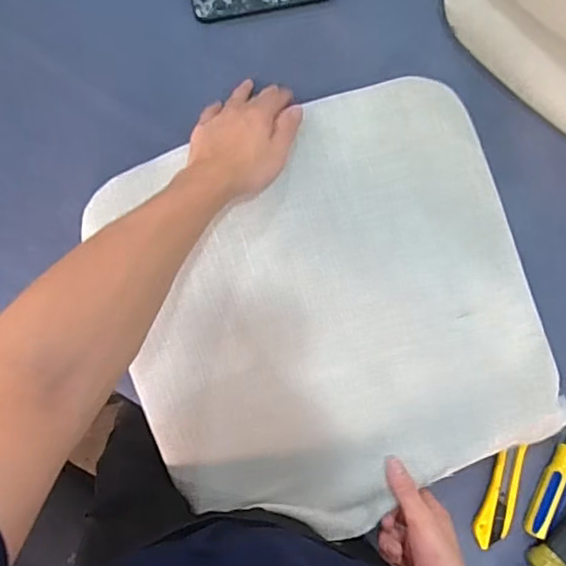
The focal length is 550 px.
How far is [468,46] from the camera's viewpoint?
2.074 ft

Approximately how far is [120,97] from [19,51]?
119 mm

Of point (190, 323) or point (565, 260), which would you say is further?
point (565, 260)

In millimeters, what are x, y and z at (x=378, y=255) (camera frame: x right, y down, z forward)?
(101, -28, 582)

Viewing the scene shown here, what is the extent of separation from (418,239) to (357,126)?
0.14 meters

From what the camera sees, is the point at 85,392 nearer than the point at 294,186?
Yes

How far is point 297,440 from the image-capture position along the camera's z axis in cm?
57.6

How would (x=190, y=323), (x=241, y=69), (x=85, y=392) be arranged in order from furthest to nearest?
(x=241, y=69) → (x=190, y=323) → (x=85, y=392)

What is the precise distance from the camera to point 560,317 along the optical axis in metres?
0.67

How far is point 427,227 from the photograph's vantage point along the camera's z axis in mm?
587

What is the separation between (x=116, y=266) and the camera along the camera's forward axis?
363 mm

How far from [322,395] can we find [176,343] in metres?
0.16

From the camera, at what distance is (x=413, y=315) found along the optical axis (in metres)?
0.59

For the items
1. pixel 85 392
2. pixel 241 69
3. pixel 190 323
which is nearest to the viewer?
pixel 85 392

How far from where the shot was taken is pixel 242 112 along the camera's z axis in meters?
0.55

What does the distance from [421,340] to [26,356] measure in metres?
0.41

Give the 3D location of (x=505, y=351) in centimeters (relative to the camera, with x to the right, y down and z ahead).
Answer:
(24.3, 7.5, 59.7)

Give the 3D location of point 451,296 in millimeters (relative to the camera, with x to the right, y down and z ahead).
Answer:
(182, 15, 590)

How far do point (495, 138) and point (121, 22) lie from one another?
1.488ft

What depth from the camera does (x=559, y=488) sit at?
0.64 meters

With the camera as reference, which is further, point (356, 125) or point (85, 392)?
point (356, 125)

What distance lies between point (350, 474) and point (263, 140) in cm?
35.2

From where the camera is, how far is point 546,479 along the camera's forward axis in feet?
2.15
